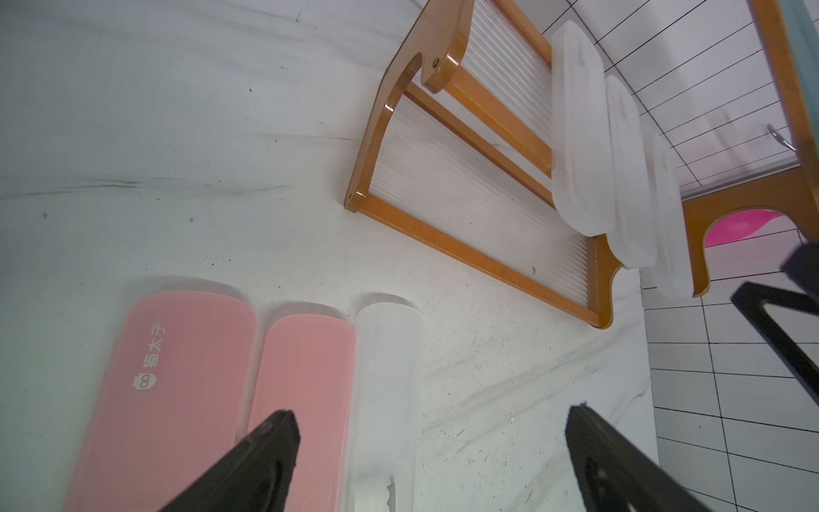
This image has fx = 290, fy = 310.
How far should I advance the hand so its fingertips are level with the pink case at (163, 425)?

0.061 meters.

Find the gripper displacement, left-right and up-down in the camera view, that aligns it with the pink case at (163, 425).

Left 0.172 meters and down 0.092 meters.

